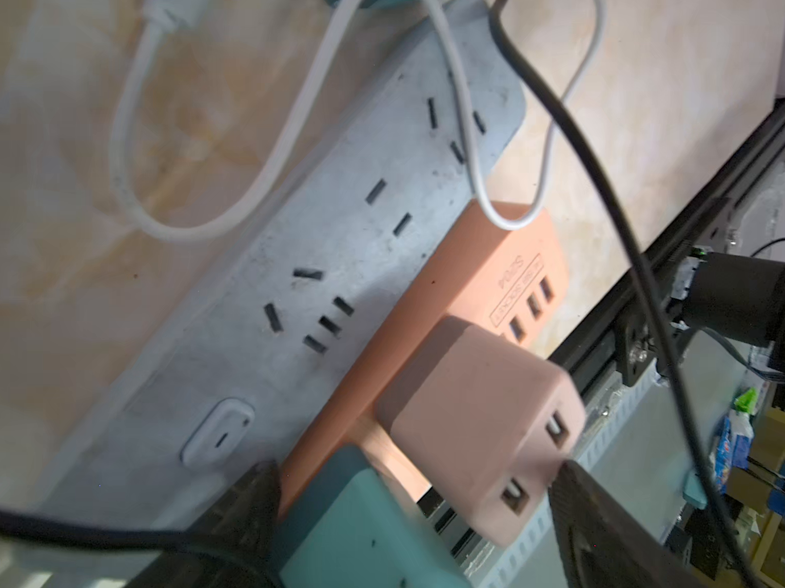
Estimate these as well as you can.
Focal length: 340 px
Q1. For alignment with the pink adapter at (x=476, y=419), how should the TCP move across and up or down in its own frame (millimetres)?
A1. 19 to the right; 19 up

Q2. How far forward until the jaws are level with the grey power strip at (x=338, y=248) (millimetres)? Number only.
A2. 25

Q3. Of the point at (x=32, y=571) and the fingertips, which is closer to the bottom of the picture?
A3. the point at (x=32, y=571)

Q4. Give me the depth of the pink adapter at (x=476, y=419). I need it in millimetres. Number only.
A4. 91

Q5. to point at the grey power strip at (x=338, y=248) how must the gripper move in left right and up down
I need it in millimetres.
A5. 18 to the left; 56 up

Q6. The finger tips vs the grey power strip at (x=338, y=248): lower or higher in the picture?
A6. lower

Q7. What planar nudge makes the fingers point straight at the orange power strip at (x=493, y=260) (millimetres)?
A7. 31 to the right; 42 up

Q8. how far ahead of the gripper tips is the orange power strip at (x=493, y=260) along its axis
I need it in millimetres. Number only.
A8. 52

